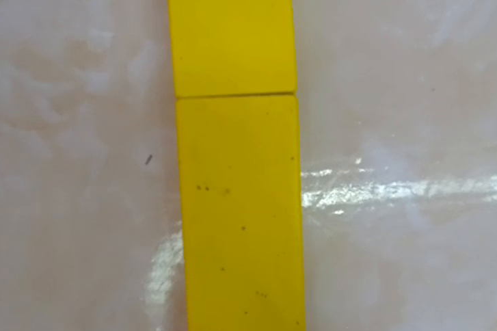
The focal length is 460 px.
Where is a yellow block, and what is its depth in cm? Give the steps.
Position in the image: (240, 185)
Edge pixels: (183, 229), (300, 223)
Apparent span = sqrt((300 - 183)^2 + (229 - 223)^2) = 117 px
Real span ≈ 2.9 cm
Depth = focal length * real span / apparent span = 460 * 2.9 / 117 = 11.4 cm
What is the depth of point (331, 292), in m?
0.131
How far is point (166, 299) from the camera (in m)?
0.128
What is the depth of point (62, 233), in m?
0.125
